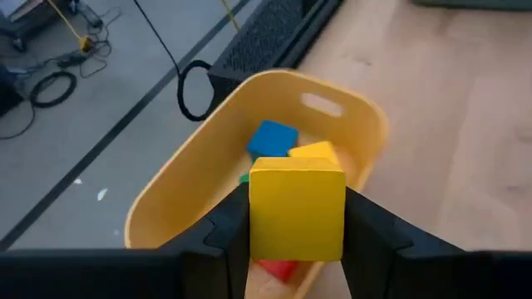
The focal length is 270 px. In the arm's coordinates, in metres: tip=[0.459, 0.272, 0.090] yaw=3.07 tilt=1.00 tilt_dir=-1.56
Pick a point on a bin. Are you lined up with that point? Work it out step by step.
Bin: at (274, 108)
Going straight down, the gripper lands at: (293, 199)
Error right in the image ~ -0.010 m
Error up in the image ~ 0.102 m
Image right, in the arm's axes = (cos(yaw), sin(yaw)) = (cos(3.07), sin(3.07)) = (-0.997, 0.072)
Image up, in the arm's axes = (-sin(yaw), cos(yaw)) = (-0.072, -0.997)
Move = error right * image right + error up * image up = -0.010 * (-0.997, 0.072) + 0.102 * (-0.072, -0.997) = (0.003, -0.102) m
Goal = tip + move = (0.459, 0.272) + (0.003, -0.102) = (0.462, 0.170) m
Length of the move = sqrt(0.003**2 + (-0.102)**2) = 0.102 m
Lined up (within 0.02 m)? 0.102 >= 0.02, so no
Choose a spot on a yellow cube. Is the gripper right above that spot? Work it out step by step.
Yellow cube: at (297, 210)
Going straight down, the gripper lands at: (293, 199)
Error right in the image ~ 0.002 m
Error up in the image ~ -0.015 m
Image right, in the arm's axes = (cos(yaw), sin(yaw)) = (cos(3.07), sin(3.07)) = (-0.997, 0.072)
Image up, in the arm's axes = (-sin(yaw), cos(yaw)) = (-0.072, -0.997)
Move = error right * image right + error up * image up = 0.002 * (-0.997, 0.072) + (-0.015) * (-0.072, -0.997) = (-0.001, 0.015) m
Goal = tip + move = (0.459, 0.272) + (-0.001, 0.015) = (0.458, 0.287) m
Length of the move = sqrt((-0.001)**2 + 0.015**2) = 0.015 m
Lined up (within 0.02 m)? 0.015 < 0.02, so yes
